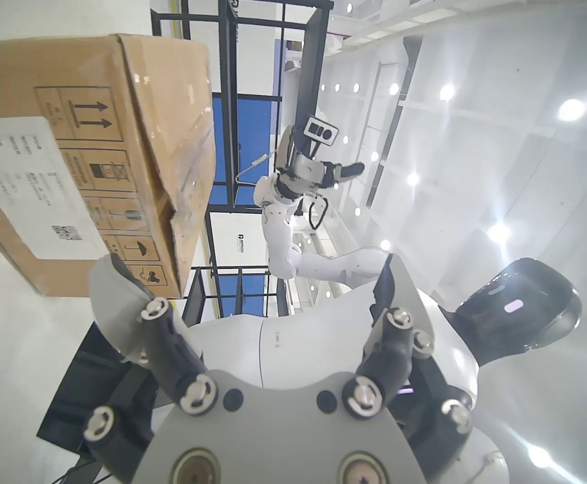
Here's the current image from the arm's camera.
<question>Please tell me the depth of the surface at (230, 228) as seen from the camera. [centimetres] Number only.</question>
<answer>341.6</answer>
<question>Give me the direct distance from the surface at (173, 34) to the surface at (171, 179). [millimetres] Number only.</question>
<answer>2952</answer>
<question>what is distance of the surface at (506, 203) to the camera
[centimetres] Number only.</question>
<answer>345.7</answer>
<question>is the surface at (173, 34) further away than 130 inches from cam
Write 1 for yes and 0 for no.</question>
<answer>0</answer>
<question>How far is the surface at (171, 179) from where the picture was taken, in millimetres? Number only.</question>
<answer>191</answer>
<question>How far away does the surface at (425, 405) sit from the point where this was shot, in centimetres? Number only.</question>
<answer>6.4</answer>
